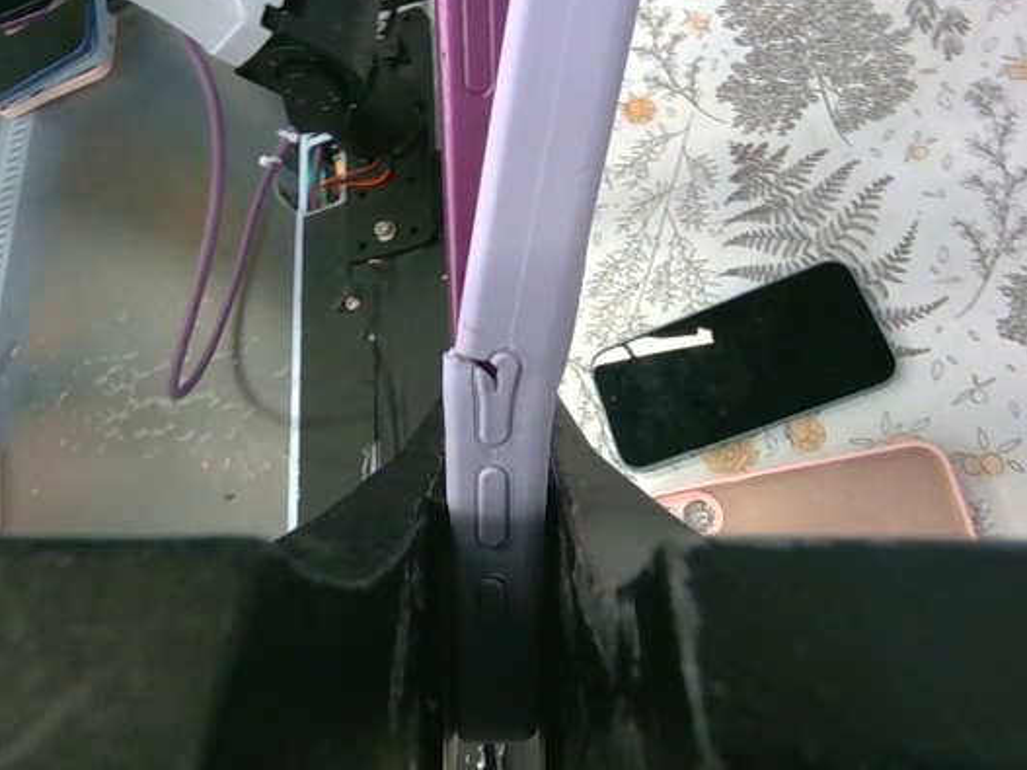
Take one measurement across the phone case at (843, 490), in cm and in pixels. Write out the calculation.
Actual span: about 12.8 cm
Opposite edges: (677, 490), (959, 490)
Span in the image = 959 - 677 = 282 px
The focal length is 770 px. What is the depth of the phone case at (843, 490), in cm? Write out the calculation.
Distance from the camera = focal length * actual span / span in the image = 770 * 12.8 / 282 = 35.0 cm
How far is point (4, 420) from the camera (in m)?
0.63
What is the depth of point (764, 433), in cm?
38.9
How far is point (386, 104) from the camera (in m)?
0.50
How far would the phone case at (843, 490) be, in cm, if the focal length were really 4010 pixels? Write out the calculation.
Distance from the camera = focal length * actual span / span in the image = 4010 * 12.8 / 282 = 182.0 cm
